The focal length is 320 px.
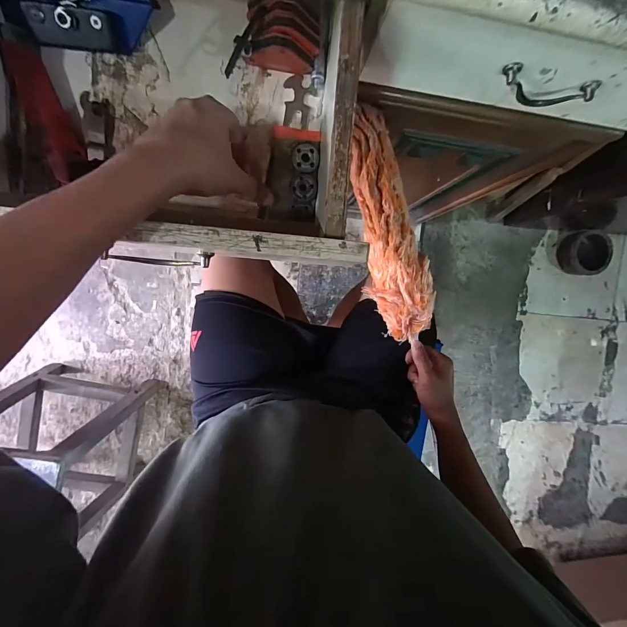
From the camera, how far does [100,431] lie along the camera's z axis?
2.559 feet

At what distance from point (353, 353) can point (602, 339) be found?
1.273m

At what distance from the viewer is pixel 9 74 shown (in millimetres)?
297

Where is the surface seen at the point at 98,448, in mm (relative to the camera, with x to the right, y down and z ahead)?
(-737, 463, 1094)

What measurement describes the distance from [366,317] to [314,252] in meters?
0.340

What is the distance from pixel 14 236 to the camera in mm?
199

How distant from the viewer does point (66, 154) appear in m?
0.314

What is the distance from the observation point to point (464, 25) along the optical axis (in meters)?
0.301

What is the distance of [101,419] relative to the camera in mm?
796

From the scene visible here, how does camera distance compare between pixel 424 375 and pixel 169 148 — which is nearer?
pixel 169 148

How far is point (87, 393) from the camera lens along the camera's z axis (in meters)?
0.949

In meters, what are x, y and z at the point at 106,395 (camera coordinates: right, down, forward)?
(-0.624, 0.249, 0.962)

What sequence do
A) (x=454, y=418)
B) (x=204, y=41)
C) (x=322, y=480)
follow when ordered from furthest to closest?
(x=454, y=418) > (x=204, y=41) > (x=322, y=480)

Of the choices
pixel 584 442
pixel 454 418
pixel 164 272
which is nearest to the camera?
pixel 454 418

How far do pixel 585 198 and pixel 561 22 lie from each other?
81.7 cm

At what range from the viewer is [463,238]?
116.3 cm

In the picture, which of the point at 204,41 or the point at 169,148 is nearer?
the point at 169,148

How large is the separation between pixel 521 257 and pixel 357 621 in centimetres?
133.6

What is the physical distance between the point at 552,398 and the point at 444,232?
797 millimetres

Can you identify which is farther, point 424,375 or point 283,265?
point 283,265

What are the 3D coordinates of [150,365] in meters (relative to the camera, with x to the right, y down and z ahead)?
(-0.572, 0.183, 1.116)

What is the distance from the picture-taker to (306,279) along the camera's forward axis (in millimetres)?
1097

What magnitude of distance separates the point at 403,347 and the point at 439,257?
0.727 meters
